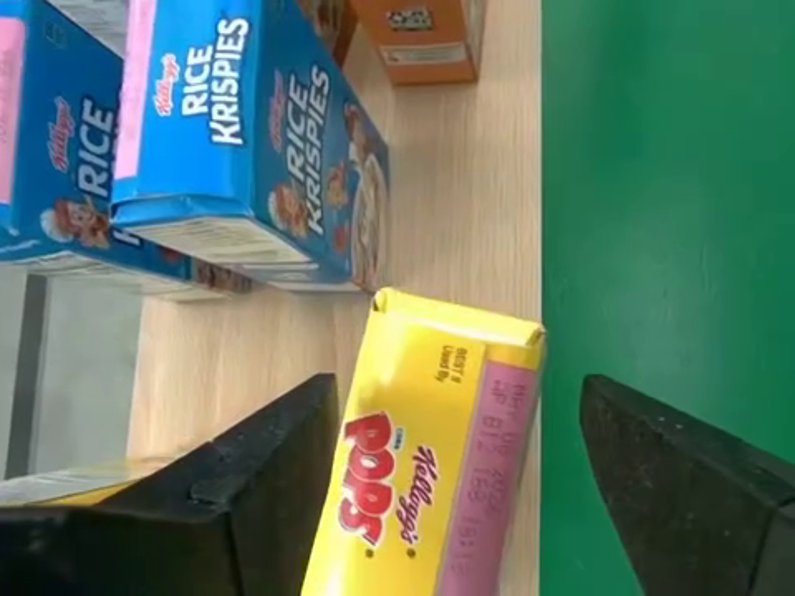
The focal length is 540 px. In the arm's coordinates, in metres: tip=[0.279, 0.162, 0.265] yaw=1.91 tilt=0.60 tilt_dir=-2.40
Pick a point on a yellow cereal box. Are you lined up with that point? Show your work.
Yellow cereal box: pixel (443, 394)
Spot straight below the gripper: (461, 396)
Gap right in the image ≈ -0.001 m
Gap up in the image ≈ 0.000 m
Image right, in the arm's axes = (cos(yaw), sin(yaw)) = (cos(1.91), sin(1.91)) = (-0.333, 0.943)
Image up, in the arm's axes = (-sin(yaw), cos(yaw)) = (-0.943, -0.333)
Move = gap right * image right + gap up * image up = -0.001 * (-0.333, 0.943) + 0.000 * (-0.943, -0.333) = (0.000, -0.001) m
New position = tip + move = (0.279, 0.162) + (0.000, -0.001) = (0.279, 0.161) m
Length of the move = sqrt(0.000^2 + (-0.001)^2) = 0.001 m
Lined up (within 0.02 m)? 0.001 < 0.02, so yes
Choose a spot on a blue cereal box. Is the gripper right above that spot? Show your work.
Blue cereal box: pixel (250, 187)
Spot straight below the gripper: (461, 396)
Gap right in the image ≈ -0.050 m
Gap up in the image ≈ 0.051 m
Image right, in the arm's axes = (cos(yaw), sin(yaw)) = (cos(1.91), sin(1.91)) = (-0.333, 0.943)
Image up, in the arm's axes = (-sin(yaw), cos(yaw)) = (-0.943, -0.333)
Move = gap right * image right + gap up * image up = -0.050 * (-0.333, 0.943) + 0.051 * (-0.943, -0.333) = (-0.031, -0.064) m
New position = tip + move = (0.279, 0.162) + (-0.031, -0.064) = (0.248, 0.098) m
Length of the move = sqrt((-0.031)^2 + (-0.064)^2) = 0.071 m
Lined up (within 0.02 m)? 0.071 >= 0.02, so no
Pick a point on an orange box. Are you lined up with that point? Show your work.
Orange box: pixel (424, 32)
Spot straight below the gripper: (461, 396)
Gap right in the image ≈ -0.024 m
Gap up in the image ≈ 0.143 m
Image right, in the arm's axes = (cos(yaw), sin(yaw)) = (cos(1.91), sin(1.91)) = (-0.333, 0.943)
Image up, in the arm's axes = (-sin(yaw), cos(yaw)) = (-0.943, -0.333)
Move = gap right * image right + gap up * image up = -0.024 * (-0.333, 0.943) + 0.143 * (-0.943, -0.333) = (-0.127, -0.070) m
New position = tip + move = (0.279, 0.162) + (-0.127, -0.070) = (0.152, 0.092) m
Length of the move = sqrt((-0.127)^2 + (-0.070)^2) = 0.145 m
Lined up (within 0.02 m)? 0.145 >= 0.02, so no
